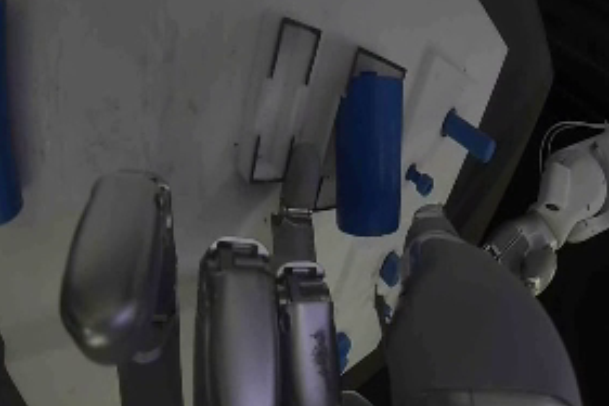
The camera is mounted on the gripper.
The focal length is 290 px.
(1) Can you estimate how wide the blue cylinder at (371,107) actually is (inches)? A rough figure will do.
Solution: 1 inch
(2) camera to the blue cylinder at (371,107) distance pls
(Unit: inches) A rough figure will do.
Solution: 5 inches
